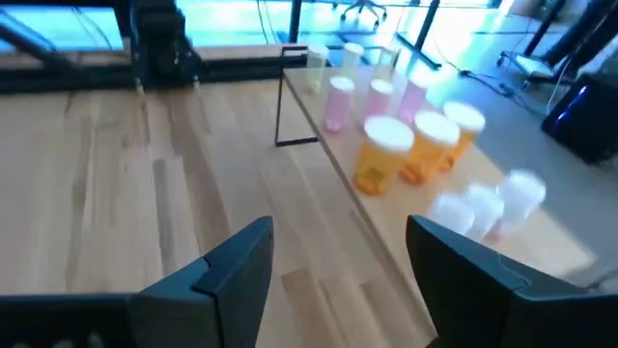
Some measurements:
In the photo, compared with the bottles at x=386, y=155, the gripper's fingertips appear lower.
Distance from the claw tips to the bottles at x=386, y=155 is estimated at 178 millimetres.
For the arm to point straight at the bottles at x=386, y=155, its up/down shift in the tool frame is 25 millimetres down.
